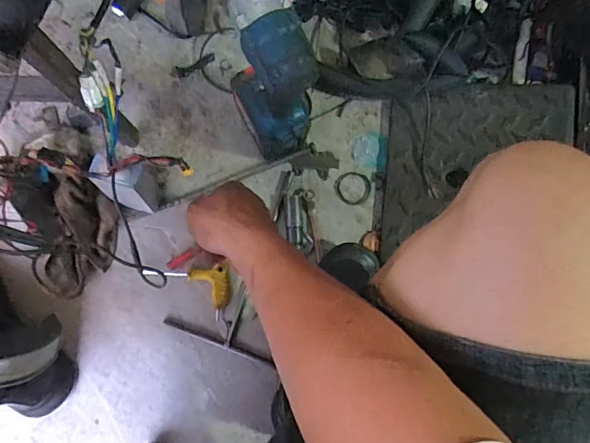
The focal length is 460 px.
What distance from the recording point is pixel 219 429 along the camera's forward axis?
0.651 metres

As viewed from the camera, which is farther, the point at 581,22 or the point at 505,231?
the point at 581,22

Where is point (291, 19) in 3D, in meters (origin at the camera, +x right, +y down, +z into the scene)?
(-0.003, -0.193, 0.440)

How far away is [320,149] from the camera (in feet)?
2.340

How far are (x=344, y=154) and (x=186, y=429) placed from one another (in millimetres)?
465

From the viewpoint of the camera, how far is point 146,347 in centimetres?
66.6

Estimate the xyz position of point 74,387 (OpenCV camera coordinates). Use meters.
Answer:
(-0.310, 0.234, 0.647)

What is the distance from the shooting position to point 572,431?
26.1 cm

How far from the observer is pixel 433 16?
0.689m

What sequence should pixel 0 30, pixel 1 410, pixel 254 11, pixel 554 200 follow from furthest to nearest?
pixel 1 410, pixel 254 11, pixel 0 30, pixel 554 200

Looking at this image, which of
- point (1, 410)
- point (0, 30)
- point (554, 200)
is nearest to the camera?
point (554, 200)

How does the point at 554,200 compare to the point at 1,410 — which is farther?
the point at 1,410

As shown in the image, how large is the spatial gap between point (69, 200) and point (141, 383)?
277 millimetres

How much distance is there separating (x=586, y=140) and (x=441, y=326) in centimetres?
54.0

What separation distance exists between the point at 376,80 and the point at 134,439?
2.133ft

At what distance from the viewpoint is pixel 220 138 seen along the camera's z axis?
726 millimetres

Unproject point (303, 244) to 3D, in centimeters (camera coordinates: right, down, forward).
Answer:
(1.3, 3.5, 68.6)

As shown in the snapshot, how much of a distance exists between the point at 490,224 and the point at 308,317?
0.401 feet

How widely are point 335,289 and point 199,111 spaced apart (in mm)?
484

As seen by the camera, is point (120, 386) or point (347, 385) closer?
point (347, 385)

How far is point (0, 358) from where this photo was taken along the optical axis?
0.281m

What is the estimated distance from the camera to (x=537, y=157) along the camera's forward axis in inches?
10.29

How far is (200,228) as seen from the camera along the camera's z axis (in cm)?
43.0
